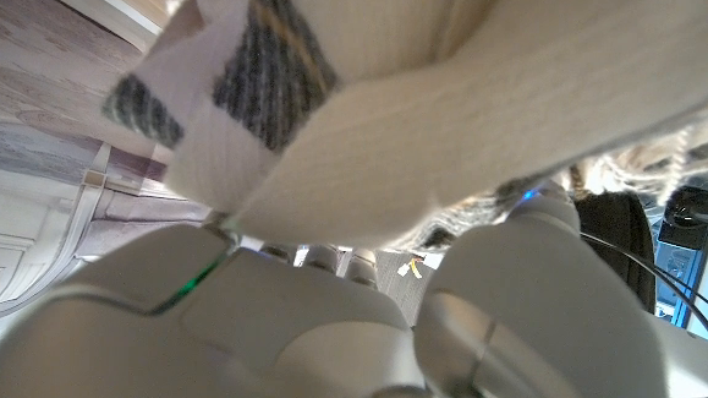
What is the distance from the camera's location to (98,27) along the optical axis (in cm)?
45.3

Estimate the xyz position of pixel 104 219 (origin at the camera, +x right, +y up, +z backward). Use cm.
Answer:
(-44.2, -3.4, -48.7)

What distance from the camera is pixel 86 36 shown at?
17.42 inches

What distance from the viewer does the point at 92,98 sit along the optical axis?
456mm

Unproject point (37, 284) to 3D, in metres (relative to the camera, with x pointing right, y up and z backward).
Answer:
(-0.526, -0.132, -0.458)

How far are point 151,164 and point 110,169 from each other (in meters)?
0.059

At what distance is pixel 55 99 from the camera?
0.425 m

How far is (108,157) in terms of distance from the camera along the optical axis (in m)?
0.480

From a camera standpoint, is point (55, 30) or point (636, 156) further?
point (55, 30)

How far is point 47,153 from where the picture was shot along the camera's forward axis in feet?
1.392

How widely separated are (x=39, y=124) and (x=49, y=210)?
4.76 inches

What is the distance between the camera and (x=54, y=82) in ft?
1.385

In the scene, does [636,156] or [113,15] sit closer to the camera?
[636,156]

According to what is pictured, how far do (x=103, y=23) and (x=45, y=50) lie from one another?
0.292 feet

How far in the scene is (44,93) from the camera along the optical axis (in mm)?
415
